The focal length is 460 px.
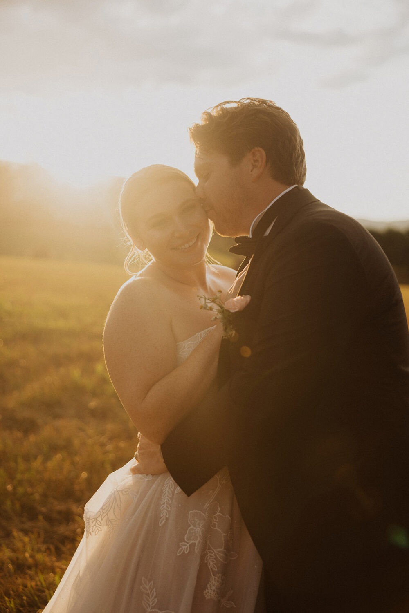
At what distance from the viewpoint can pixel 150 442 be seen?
113 inches

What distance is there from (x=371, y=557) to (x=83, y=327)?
11259 mm

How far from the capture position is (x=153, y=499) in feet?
8.71

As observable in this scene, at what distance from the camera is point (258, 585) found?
7.85 feet

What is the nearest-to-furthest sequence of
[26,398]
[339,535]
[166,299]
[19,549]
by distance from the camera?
[339,535]
[166,299]
[19,549]
[26,398]

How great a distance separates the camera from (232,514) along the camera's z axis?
2562 millimetres

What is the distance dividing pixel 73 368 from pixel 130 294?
6595mm

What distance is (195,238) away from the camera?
327 centimetres

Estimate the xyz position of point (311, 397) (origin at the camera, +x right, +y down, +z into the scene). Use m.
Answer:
(0.49, 0.42, 2.11)

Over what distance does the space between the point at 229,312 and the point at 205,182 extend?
3.73 ft

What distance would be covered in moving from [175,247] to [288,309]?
136 centimetres

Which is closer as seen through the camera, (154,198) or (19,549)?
(154,198)

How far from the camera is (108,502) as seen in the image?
2.79 meters

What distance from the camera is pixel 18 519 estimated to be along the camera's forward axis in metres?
4.54

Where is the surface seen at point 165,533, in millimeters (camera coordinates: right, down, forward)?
(-215, 1253, 2531)

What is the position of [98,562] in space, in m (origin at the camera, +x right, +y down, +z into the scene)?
(-0.61, 1.48, 2.65)

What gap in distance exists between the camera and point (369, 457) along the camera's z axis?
2.24 m

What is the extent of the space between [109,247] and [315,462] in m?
54.4

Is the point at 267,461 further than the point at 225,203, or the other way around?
the point at 225,203

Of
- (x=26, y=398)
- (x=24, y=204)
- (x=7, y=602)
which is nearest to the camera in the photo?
(x=7, y=602)

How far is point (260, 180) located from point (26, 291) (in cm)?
1760

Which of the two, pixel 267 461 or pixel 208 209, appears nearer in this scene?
pixel 267 461

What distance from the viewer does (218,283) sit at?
379cm
